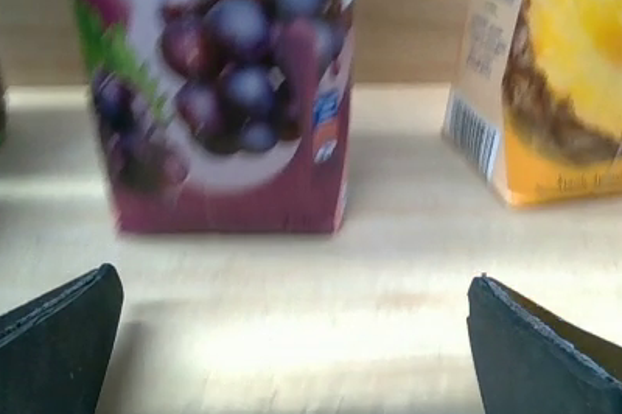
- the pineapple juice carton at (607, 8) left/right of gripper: Right
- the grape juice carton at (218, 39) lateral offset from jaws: 20mm to the left
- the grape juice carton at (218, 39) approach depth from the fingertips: 51mm
